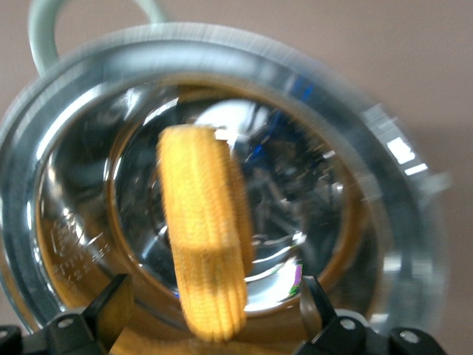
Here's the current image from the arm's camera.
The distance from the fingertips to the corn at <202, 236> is 0.029 meters.
